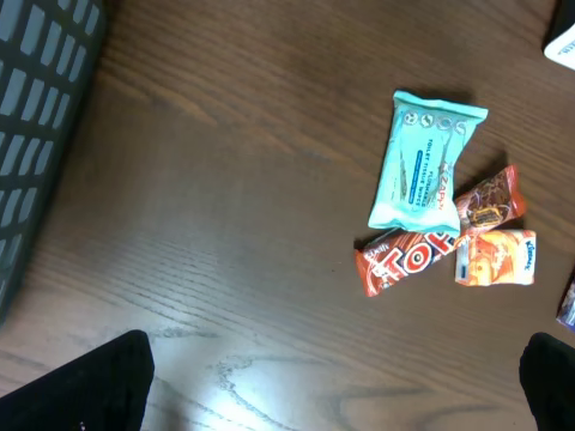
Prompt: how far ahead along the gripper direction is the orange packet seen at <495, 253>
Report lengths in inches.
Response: 9.8

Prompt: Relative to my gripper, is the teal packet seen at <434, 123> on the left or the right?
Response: right

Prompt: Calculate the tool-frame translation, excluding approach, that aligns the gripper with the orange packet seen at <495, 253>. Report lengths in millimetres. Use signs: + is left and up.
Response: -154, -123

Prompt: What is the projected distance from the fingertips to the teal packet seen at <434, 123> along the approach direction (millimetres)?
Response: 276

